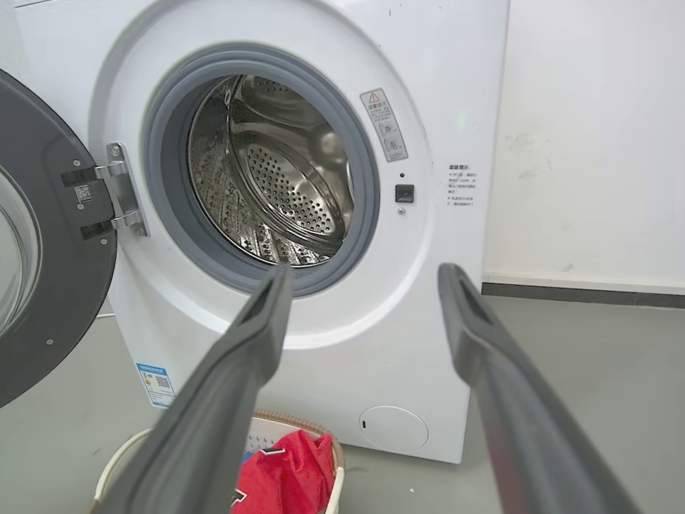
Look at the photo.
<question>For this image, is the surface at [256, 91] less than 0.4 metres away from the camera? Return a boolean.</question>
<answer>False</answer>
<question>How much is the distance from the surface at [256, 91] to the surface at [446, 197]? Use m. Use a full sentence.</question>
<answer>In the real scene, the surface at [256, 91] and the surface at [446, 197] are separated by 0.571 metres, point to point.</answer>
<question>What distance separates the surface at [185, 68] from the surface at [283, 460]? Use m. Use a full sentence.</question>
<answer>A string stretched from the surface at [185, 68] to the surface at [283, 460] would measure 0.515 metres.</answer>
